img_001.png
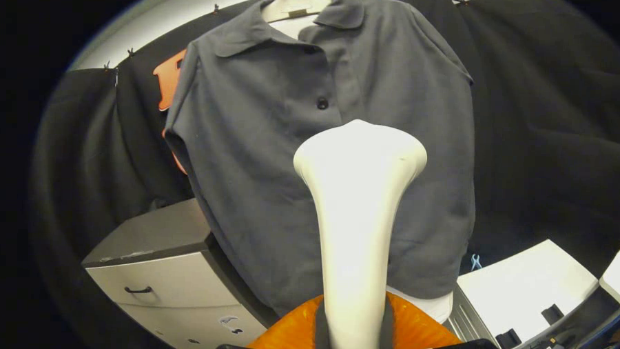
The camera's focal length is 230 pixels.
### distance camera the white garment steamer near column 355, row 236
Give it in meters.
0.119 metres

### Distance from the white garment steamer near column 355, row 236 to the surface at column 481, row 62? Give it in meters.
1.271 metres

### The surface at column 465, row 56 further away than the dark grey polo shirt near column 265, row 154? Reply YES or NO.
YES

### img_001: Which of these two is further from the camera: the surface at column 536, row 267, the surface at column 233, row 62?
the surface at column 536, row 267

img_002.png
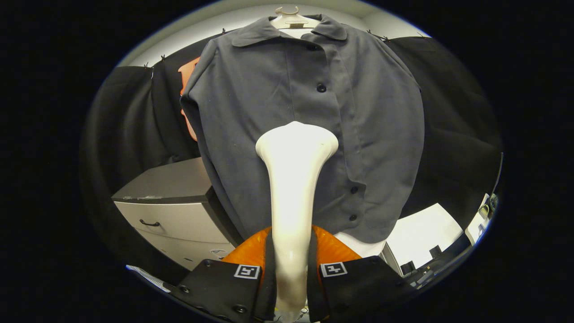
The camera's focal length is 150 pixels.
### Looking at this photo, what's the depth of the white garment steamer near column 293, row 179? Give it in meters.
0.132 metres

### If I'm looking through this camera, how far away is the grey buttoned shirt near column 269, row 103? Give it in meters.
0.205 metres

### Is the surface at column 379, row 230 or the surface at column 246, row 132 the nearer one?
the surface at column 246, row 132

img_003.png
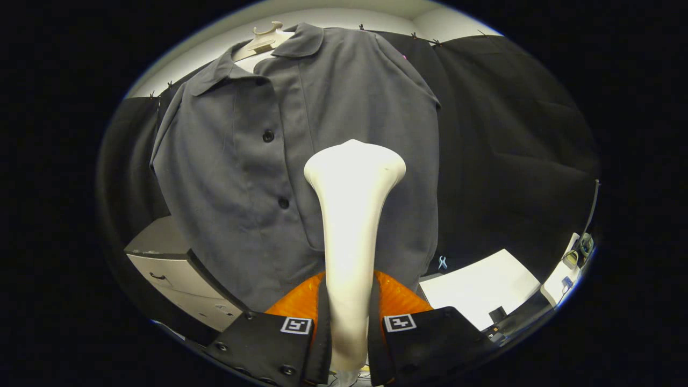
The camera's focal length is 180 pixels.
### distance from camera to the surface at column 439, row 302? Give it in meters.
0.515 metres

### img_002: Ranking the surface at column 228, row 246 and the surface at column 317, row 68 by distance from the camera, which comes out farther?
the surface at column 228, row 246

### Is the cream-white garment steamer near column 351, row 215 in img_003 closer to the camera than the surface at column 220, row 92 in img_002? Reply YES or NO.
YES

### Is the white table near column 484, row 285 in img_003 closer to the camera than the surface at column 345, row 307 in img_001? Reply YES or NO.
NO

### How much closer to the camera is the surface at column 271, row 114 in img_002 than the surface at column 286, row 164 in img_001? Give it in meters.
0.099 metres

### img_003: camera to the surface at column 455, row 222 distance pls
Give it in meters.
1.014 metres

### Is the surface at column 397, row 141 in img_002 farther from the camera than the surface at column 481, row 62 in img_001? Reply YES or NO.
NO

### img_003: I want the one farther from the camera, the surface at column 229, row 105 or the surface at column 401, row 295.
the surface at column 229, row 105

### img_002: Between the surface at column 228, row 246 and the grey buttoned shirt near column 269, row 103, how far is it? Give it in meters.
0.371 metres

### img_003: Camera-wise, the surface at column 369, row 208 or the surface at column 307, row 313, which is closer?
the surface at column 307, row 313

